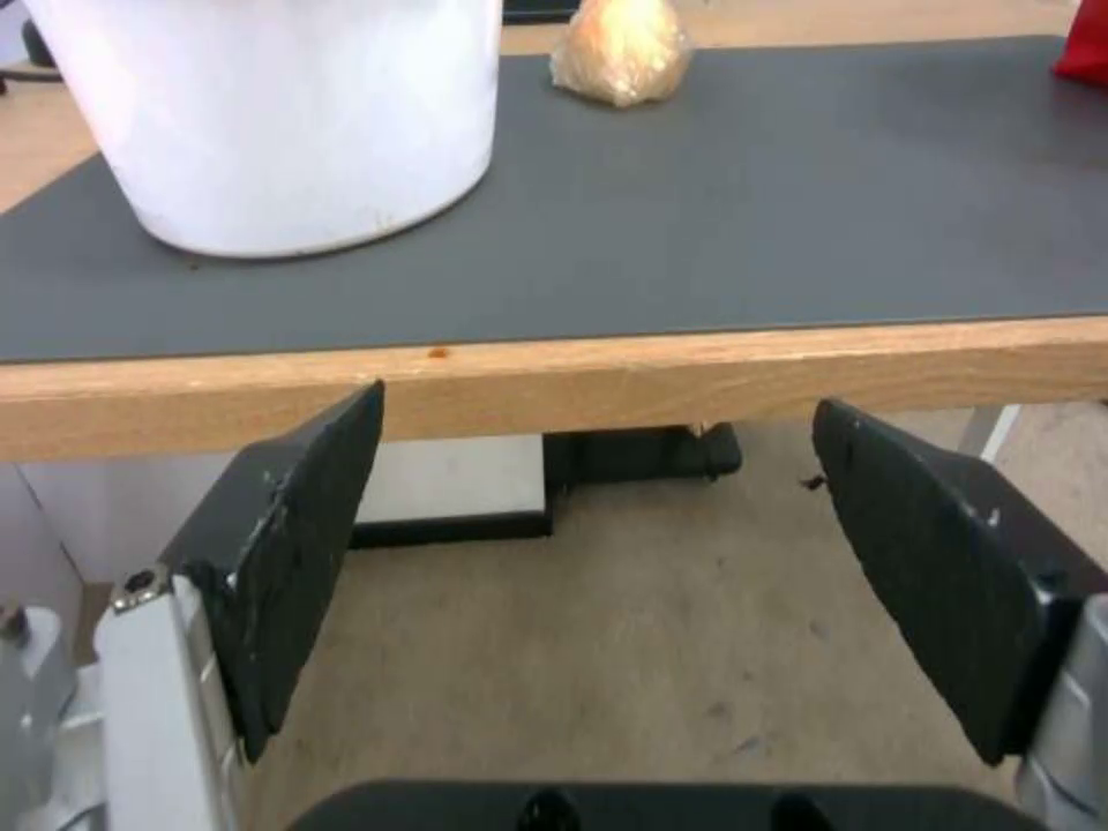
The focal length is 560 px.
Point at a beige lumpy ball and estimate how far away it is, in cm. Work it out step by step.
Position in the image: (624, 50)
Opposite edges: (553, 53), (690, 53)
Apparent size = 690 − 553 = 137 px
Physical size ≈ 10.2 cm
Depth = focal length × physical size ÷ apparent size = 560 × 10.2 ÷ 137 = 41.7 cm
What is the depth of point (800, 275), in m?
0.251
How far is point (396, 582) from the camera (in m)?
1.117
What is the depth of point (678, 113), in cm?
40.1
